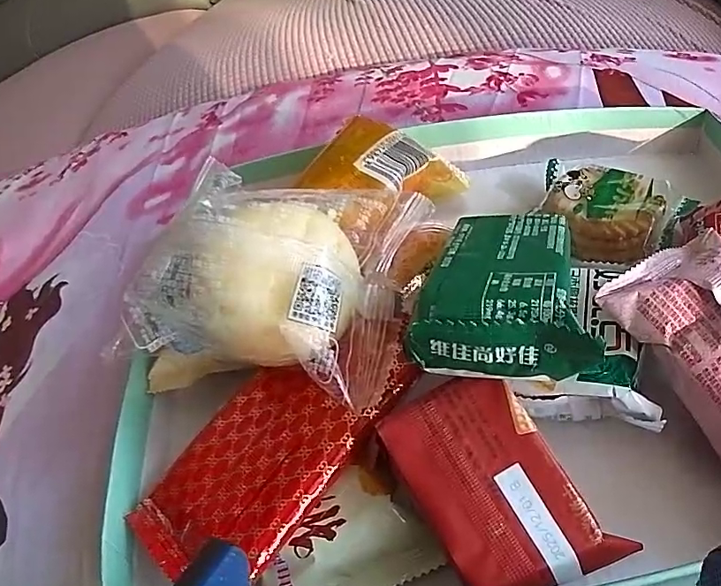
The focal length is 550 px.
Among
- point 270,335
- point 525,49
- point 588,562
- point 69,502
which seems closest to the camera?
point 588,562

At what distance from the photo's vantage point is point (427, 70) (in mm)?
389

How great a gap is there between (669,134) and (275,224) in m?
0.233

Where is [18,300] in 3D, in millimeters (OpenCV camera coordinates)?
(-245, -7, 332)

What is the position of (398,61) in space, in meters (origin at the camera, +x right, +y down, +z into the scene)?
(0.024, -0.194, 0.425)

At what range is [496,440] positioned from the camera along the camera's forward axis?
14.2cm

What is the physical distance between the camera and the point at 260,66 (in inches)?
19.67

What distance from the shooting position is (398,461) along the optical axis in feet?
0.476

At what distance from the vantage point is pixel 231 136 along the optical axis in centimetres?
39.1

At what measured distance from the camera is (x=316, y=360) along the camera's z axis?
0.525ft

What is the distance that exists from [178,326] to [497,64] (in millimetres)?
312

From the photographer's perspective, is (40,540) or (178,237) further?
(40,540)

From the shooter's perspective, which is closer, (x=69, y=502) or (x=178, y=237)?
(x=178, y=237)

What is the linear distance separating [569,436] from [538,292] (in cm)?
6.6

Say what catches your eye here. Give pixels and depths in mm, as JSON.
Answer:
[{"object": "shallow mint-green box", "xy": [125, 433], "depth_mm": 195}, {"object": "red patterned packet", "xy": [256, 460], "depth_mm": 169}, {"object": "pale bun", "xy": [256, 292], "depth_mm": 161}, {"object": "dark red packet", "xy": [496, 486], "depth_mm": 136}, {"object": "green packet", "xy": [505, 301], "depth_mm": 144}]

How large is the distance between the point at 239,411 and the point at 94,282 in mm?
190

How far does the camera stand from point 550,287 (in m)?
0.143

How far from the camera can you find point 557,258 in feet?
0.502
